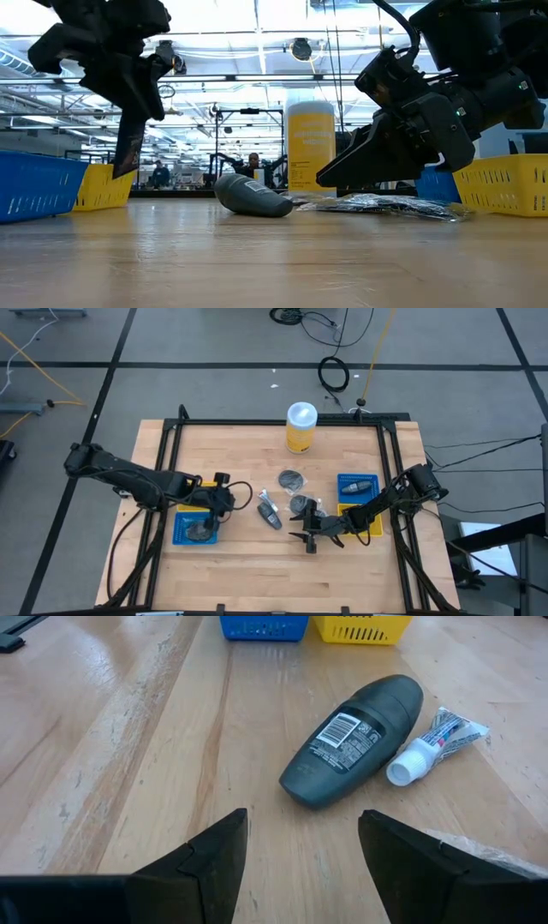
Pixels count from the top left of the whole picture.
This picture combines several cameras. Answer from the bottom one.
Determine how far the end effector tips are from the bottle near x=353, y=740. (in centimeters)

roughly 6.1 cm

